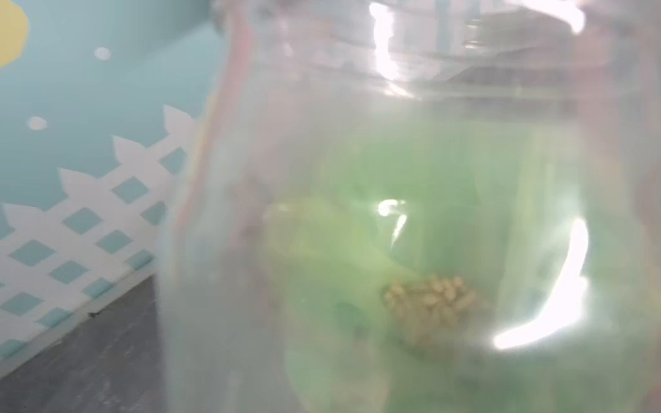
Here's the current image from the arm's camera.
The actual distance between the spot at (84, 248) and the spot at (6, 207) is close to 9 cm.
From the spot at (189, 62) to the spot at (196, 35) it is 3 cm.
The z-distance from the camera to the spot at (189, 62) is 51 cm.
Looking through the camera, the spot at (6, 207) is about 52 cm away.
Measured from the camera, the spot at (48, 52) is 45 cm away.
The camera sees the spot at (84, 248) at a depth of 59 cm.
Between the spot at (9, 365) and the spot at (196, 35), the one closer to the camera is the spot at (196, 35).
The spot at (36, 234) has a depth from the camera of 55 cm.
